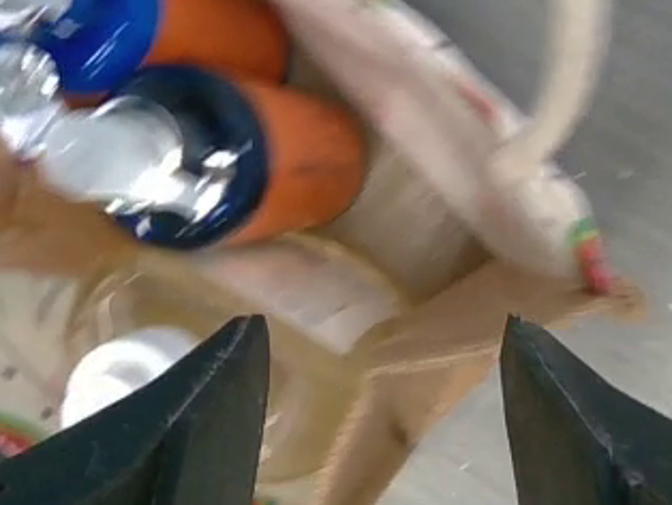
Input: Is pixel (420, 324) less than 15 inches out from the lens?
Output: Yes
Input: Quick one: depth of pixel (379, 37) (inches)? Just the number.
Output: 9.3
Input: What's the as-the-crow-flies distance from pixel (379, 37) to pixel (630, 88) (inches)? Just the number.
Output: 5.7
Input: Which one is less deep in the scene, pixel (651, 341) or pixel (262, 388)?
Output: pixel (262, 388)
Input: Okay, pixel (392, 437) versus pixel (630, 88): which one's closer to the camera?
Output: pixel (392, 437)
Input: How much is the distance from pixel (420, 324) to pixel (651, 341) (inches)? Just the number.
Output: 4.6
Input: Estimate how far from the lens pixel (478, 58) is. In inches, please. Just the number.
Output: 13.8
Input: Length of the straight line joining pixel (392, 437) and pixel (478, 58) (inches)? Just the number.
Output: 6.9
